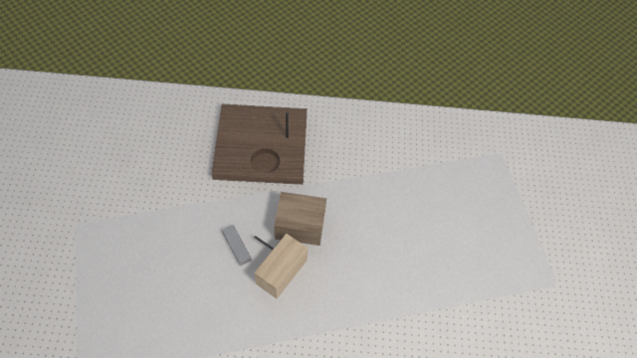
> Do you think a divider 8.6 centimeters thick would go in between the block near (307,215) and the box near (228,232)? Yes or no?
no
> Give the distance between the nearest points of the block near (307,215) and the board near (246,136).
4.0 centimeters
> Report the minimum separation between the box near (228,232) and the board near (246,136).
8.3 centimeters
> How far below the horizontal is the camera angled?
60 degrees
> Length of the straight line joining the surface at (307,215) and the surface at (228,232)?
12.3 centimeters
